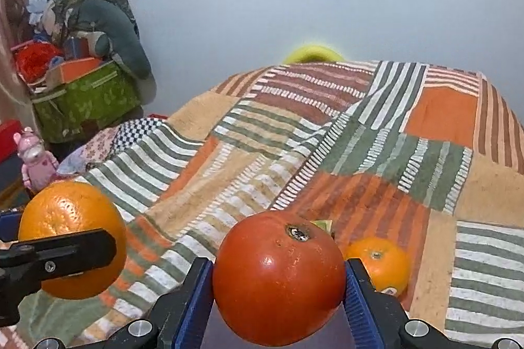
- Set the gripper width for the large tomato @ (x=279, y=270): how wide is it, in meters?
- 0.044 m
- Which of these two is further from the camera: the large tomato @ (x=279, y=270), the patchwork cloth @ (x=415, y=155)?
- the patchwork cloth
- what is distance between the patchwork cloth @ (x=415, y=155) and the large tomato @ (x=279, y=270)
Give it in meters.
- 0.372 m
